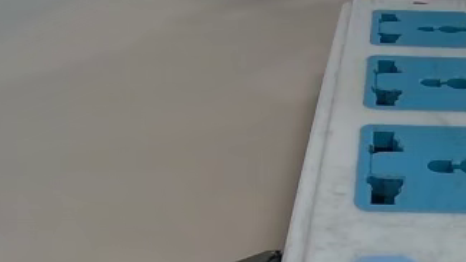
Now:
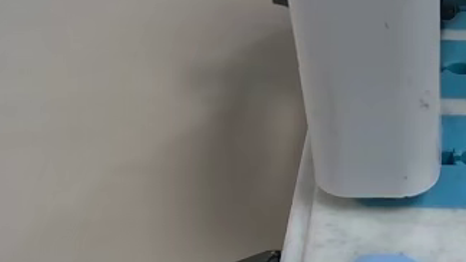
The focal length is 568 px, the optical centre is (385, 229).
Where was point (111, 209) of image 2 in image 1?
[252, 246]
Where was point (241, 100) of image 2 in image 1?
hidden
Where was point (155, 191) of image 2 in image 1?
hidden
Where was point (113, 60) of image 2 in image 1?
[255, 100]
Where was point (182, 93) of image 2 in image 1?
hidden
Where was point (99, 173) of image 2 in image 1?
[242, 210]
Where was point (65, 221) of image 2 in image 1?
[211, 253]
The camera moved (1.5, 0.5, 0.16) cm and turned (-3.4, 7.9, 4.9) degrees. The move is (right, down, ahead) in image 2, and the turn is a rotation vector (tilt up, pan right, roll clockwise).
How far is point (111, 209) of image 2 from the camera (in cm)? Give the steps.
In image 1: (252, 246)
Lens distortion: small
Without the rotation = (252, 246) rotated by (3.4, -7.9, -4.9) degrees = (167, 228)
Parallax in x = 167 - 111 = 56 px
Pixels from centre = 167 - 385 = -218 px
Depth = (focal length * move right - pixels from centre * move ahead) / parallax = (568 * 1.5 - (-218) * 0.16) / 56 = (852 - (-34.88)) / 56 = 886.88 / 56 = 15.8 cm
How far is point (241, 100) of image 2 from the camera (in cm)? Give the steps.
In image 1: hidden, so can't triangulate
Estimated depth ≈ 19.1 cm
